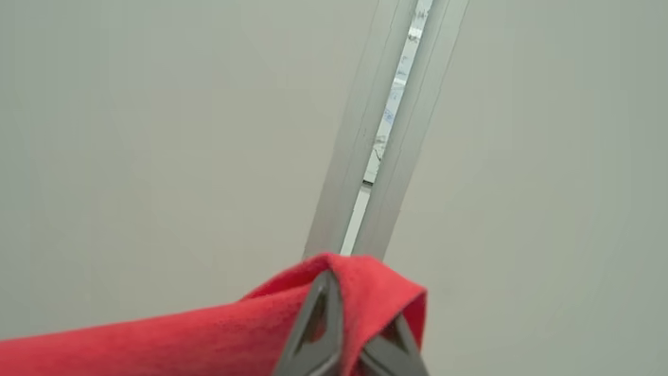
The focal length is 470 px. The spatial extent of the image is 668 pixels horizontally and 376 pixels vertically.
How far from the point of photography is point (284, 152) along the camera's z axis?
0.489 metres

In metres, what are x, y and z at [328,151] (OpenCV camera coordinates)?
(-0.005, -0.037, 0.487)

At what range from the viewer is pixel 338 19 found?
494 mm

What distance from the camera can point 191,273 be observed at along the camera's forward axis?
0.489 metres

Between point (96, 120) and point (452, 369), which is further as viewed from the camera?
point (96, 120)

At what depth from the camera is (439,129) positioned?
47.9 cm

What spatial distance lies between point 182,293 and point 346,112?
0.257 meters

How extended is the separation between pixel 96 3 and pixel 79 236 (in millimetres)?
250

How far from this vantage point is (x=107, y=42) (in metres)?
0.514

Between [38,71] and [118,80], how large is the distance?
9.5cm

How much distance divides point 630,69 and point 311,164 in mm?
325

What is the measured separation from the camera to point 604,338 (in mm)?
445

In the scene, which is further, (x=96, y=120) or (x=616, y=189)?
(x=96, y=120)

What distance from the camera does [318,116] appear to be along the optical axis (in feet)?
1.605

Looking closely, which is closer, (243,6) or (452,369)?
(452,369)

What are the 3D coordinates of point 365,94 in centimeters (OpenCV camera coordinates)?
(3.2, -9.3, 48.6)

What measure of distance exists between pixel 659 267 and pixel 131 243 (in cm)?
54.0

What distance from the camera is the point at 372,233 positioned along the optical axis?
0.477 meters

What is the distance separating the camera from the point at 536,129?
18.46 inches

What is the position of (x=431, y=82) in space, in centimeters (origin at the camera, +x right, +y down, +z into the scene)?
(9.8, -10.3, 48.1)

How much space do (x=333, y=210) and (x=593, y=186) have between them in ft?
0.844
